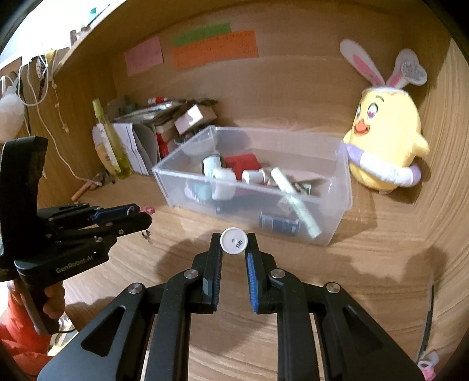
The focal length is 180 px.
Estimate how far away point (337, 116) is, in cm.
30.7
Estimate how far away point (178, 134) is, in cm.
40.1
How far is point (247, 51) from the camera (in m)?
0.287
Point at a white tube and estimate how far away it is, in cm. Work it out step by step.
Position in the image: (234, 240)
Endpoints: (220, 241), (247, 241)
Size in pixels = 247 - 220 = 27 px
Real size ~ 1.7 cm
Depth = focal length * real size / size in pixels = 180 * 1.7 / 27 = 11.3 cm
